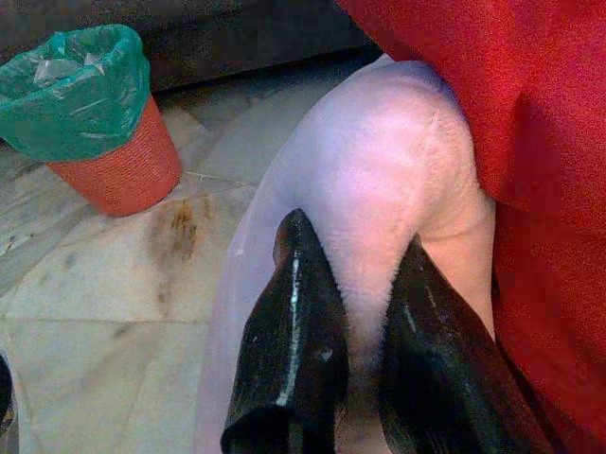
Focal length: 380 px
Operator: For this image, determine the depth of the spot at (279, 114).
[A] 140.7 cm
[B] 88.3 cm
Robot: [B]
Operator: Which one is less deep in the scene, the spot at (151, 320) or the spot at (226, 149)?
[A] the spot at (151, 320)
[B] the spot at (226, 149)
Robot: [A]
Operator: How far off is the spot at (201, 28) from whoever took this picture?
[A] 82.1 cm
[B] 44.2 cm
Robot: [A]
